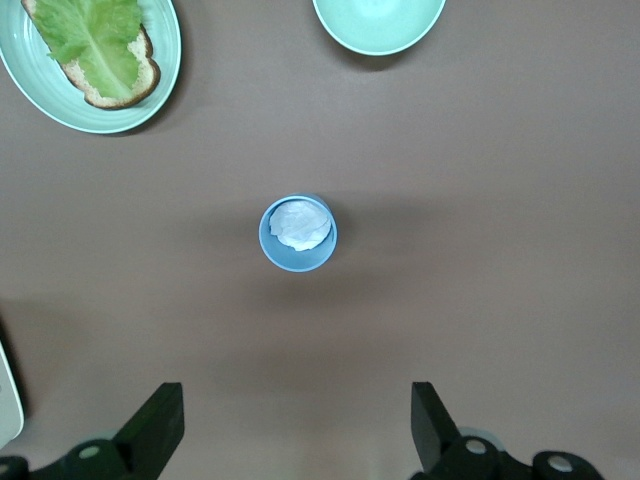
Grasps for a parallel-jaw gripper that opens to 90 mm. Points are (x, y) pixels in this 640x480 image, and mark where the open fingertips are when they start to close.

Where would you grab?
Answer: [[270, 199], [338, 232]]

